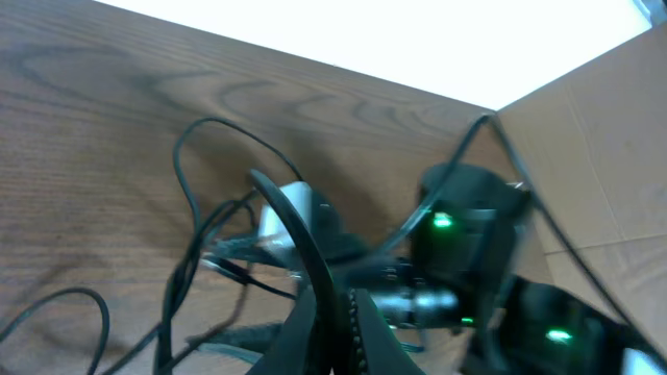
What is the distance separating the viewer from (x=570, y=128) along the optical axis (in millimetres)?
816

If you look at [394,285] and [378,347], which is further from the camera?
[394,285]

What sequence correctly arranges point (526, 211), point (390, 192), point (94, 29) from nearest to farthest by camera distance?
point (526, 211)
point (94, 29)
point (390, 192)

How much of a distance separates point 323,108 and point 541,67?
1.826 ft

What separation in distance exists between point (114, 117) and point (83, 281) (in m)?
0.174

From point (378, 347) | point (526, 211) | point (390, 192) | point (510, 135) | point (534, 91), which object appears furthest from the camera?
point (510, 135)

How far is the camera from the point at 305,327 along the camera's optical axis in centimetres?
7.0

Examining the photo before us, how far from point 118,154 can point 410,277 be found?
12.74 inches

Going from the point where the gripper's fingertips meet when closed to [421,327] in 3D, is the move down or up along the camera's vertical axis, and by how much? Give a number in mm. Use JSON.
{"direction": "down", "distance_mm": 62}

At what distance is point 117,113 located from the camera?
1.214 feet

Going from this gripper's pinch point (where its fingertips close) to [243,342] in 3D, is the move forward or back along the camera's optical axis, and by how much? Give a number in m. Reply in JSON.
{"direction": "forward", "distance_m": 0.121}

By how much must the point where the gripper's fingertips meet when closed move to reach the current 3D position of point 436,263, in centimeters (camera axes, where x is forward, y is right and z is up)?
(12.0, 6.5, -1.4)

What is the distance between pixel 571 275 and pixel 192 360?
0.879 meters

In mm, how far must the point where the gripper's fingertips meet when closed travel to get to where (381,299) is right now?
143

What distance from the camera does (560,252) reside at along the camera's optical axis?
85.1 cm

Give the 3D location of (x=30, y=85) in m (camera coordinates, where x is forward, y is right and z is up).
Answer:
(0.331, -0.301, 0.101)

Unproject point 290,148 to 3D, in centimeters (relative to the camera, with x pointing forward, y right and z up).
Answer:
(49.5, -6.7, 5.8)

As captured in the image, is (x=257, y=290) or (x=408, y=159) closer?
(x=257, y=290)

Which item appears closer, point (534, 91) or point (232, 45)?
point (232, 45)

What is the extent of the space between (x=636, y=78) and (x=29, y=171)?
1.033m

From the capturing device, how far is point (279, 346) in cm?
6.3

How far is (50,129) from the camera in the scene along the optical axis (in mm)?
329

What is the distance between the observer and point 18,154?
30.9cm

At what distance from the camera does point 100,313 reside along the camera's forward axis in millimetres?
308

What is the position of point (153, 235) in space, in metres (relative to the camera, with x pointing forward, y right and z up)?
(0.354, -0.191, -0.050)

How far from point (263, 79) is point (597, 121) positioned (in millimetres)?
760

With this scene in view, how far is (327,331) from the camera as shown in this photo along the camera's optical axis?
0.251 feet
